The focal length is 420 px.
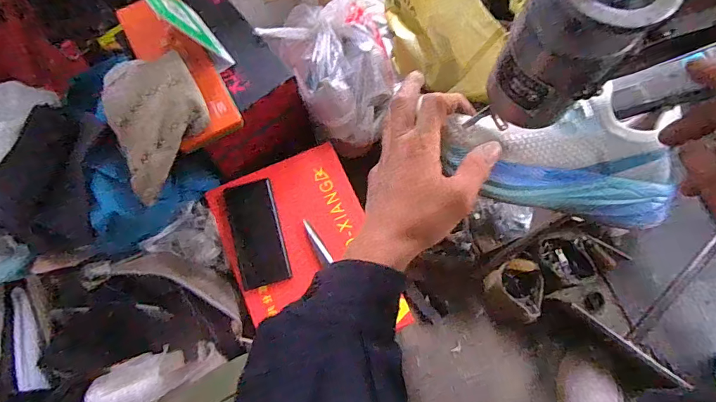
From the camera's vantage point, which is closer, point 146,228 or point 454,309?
point 146,228

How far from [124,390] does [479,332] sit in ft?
1.79

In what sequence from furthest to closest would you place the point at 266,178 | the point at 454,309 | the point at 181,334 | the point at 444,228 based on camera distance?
the point at 454,309 → the point at 266,178 → the point at 181,334 → the point at 444,228

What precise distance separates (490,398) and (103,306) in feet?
2.01

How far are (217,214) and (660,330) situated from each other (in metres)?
0.77

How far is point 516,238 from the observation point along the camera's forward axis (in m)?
0.70

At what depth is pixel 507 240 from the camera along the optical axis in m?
0.70

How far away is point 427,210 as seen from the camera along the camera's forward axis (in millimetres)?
326

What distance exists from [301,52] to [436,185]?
401 millimetres

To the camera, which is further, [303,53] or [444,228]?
[303,53]

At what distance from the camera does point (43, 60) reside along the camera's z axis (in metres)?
0.70

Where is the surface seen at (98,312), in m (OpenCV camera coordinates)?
(-0.365, 0.157, 0.593)

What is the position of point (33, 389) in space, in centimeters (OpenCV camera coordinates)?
(-44.1, 25.6, 57.3)

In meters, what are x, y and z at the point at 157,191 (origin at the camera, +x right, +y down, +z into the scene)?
(-0.264, -0.013, 0.556)

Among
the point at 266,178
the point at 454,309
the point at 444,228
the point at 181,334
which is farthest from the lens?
the point at 454,309

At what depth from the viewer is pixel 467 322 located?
0.74 metres

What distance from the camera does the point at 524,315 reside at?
0.68 meters

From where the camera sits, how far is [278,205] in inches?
25.51

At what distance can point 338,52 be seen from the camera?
2.119 ft

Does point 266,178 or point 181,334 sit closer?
point 181,334

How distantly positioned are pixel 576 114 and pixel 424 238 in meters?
0.17

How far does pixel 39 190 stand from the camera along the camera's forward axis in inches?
22.38

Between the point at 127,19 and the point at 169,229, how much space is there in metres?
0.29
